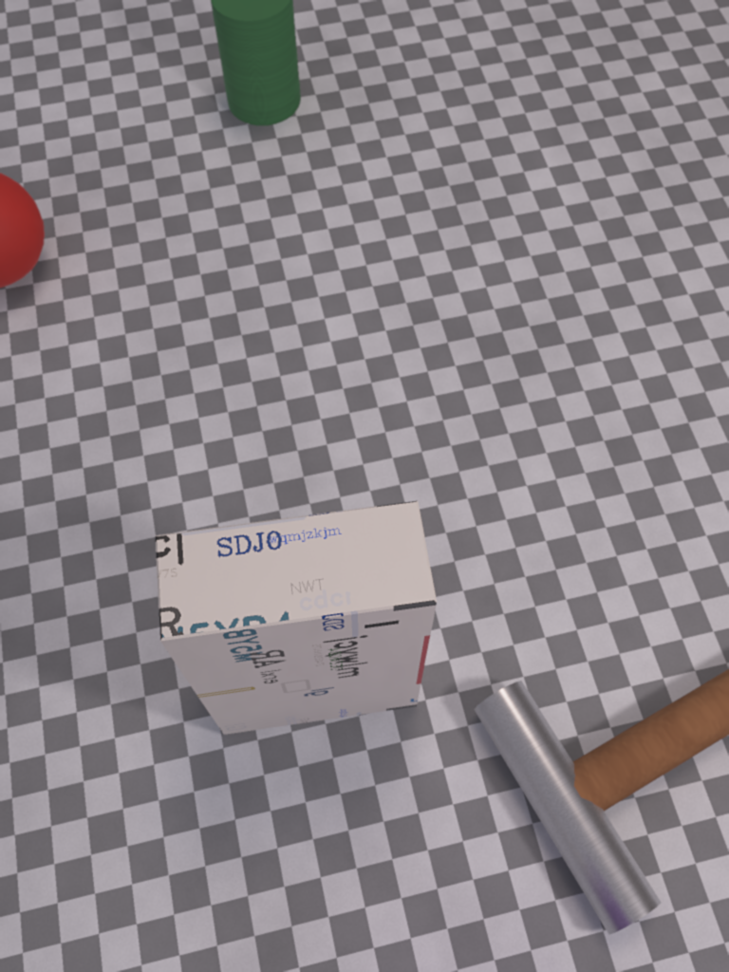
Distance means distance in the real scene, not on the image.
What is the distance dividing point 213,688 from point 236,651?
0.048m

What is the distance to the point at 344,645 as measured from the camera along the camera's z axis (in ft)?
1.158

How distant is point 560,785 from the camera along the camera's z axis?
1.377ft

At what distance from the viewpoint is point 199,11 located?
683 millimetres

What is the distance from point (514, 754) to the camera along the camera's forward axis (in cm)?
43.0

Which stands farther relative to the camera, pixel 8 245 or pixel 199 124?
pixel 199 124

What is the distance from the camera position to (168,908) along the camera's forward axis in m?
0.423

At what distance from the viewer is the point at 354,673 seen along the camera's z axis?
390 mm

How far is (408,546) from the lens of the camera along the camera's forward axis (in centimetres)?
33.1

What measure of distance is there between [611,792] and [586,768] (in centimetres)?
1.5

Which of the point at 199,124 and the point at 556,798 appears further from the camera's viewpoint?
the point at 199,124

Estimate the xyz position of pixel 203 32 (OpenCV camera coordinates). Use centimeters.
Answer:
(-11.5, -32.3, 67.4)

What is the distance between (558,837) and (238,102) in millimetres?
486

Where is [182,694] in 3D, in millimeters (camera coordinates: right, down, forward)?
(-89, 102, 465)

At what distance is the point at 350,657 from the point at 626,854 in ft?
0.515

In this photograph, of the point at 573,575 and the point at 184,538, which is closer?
the point at 184,538

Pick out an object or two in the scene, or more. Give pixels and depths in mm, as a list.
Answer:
- cylinder [258,59]: 586 mm

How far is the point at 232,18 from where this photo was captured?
1.846 ft
